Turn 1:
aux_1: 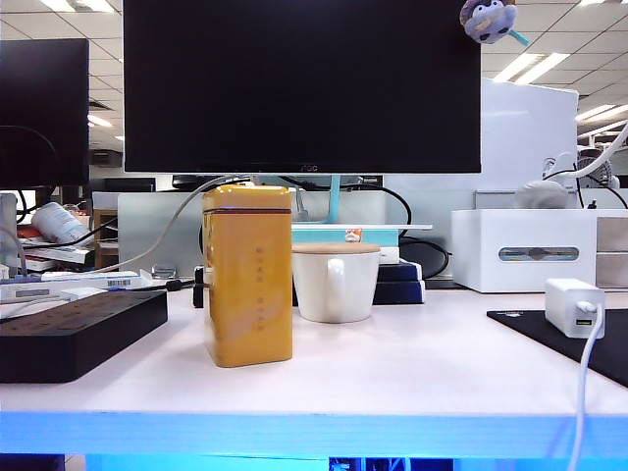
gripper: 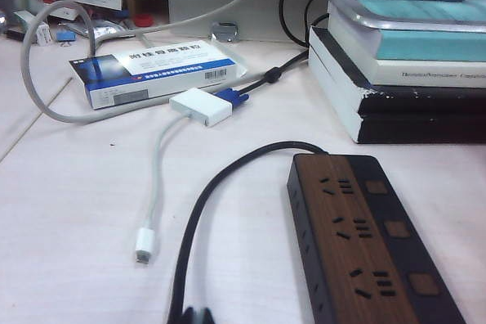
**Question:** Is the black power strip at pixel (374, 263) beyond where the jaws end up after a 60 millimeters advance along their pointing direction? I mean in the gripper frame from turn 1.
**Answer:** yes

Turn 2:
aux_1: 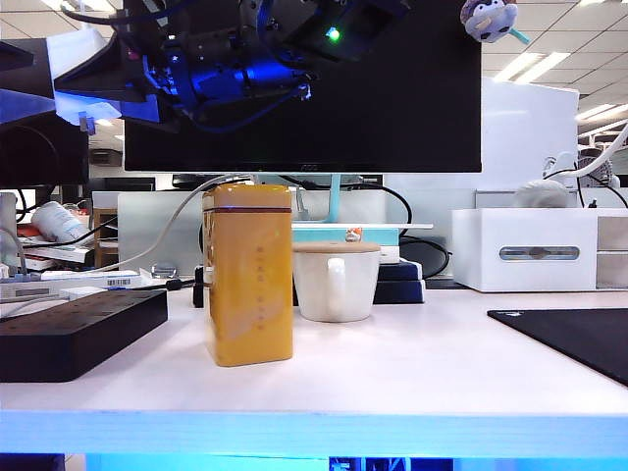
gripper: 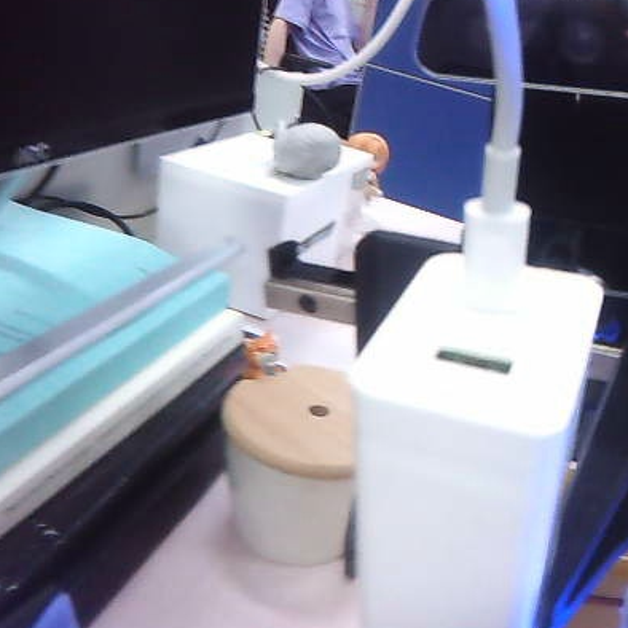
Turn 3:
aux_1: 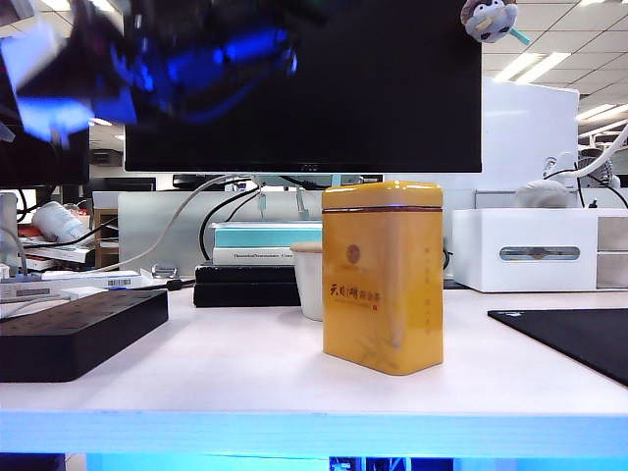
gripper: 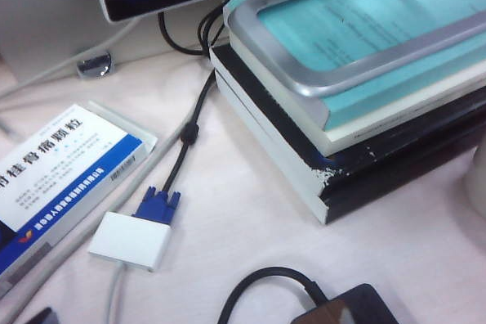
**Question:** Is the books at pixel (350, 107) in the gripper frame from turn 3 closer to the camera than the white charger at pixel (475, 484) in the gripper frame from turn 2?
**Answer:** no

